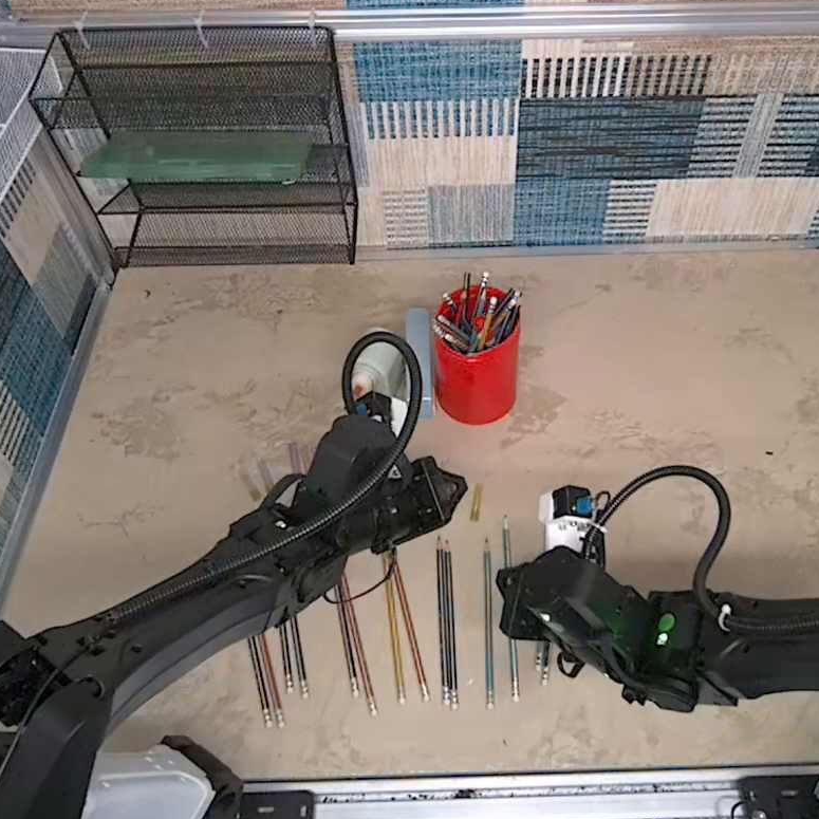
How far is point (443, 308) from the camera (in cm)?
96.6
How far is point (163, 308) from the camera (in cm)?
118.1
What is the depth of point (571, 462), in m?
1.00
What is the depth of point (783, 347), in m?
1.12
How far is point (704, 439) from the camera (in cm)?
101.9
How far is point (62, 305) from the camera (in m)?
1.15
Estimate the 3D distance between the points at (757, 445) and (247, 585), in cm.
69.2
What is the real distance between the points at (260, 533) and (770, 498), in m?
0.64
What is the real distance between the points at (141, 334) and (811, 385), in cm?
92.9
